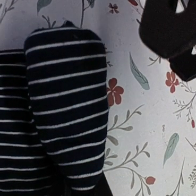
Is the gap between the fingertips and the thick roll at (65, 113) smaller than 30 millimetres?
No
